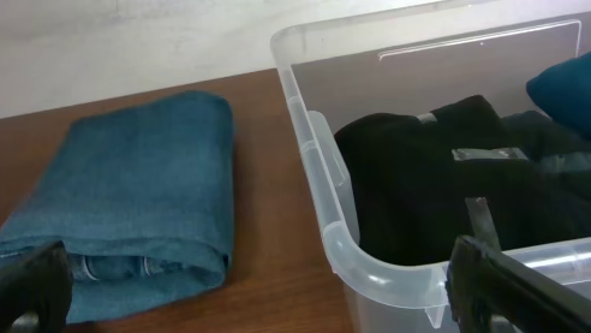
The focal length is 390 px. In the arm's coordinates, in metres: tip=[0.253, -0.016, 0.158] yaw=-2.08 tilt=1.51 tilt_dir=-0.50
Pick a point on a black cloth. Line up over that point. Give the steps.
Black cloth: pixel (412, 184)
Spot straight below the gripper: below the image
Error right in the image ~ 0.084 m
Error up in the image ~ 0.129 m
Image right, in the arm's axes = (cos(yaw), sin(yaw)) = (cos(-2.08), sin(-2.08)) = (-0.487, -0.873)
Image up, in the arm's axes = (-sin(yaw), cos(yaw)) = (0.873, -0.487)
Move = error right * image right + error up * image up = 0.084 * (-0.487, -0.873) + 0.129 * (0.873, -0.487) = (0.072, -0.136) m
Target = tip + move = (0.253, -0.016) + (0.072, -0.136) = (0.325, -0.152) m
Length of the move = sqrt(0.072**2 + (-0.136)**2) = 0.154 m
Already lined up (within 0.02 m)? 0.154 >= 0.02, so no
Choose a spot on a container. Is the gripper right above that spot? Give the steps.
Container: pixel (401, 60)
Spot straight below the gripper: below the image
Error right in the image ~ 0.123 m
Error up in the image ~ 0.283 m
Image right, in the arm's axes = (cos(yaw), sin(yaw)) = (cos(-2.08), sin(-2.08)) = (-0.487, -0.873)
Image up, in the arm's axes = (-sin(yaw), cos(yaw)) = (0.873, -0.487)
Move = error right * image right + error up * image up = 0.123 * (-0.487, -0.873) + 0.283 * (0.873, -0.487) = (0.187, -0.245) m
Target = tip + move = (0.253, -0.016) + (0.187, -0.245) = (0.440, -0.261) m
Length of the move = sqrt(0.187**2 + (-0.245)**2) = 0.308 m
Lined up (within 0.02 m)? 0.308 >= 0.02, so no
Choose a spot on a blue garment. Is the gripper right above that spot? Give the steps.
Blue garment: pixel (132, 197)
Spot straight below the gripper: below the image
Error right in the image ~ -0.124 m
Error up in the image ~ 0.179 m
Image right, in the arm's axes = (cos(yaw), sin(yaw)) = (cos(-2.08), sin(-2.08)) = (-0.487, -0.873)
Image up, in the arm's axes = (-sin(yaw), cos(yaw)) = (0.873, -0.487)
Move = error right * image right + error up * image up = -0.124 * (-0.487, -0.873) + 0.179 * (0.873, -0.487) = (0.217, 0.021) m
Target = tip + move = (0.253, -0.016) + (0.217, 0.021) = (0.470, 0.005) m
Length of the move = sqrt(0.217**2 + 0.021**2) = 0.218 m
Lined up (within 0.02 m)? 0.218 >= 0.02, so no
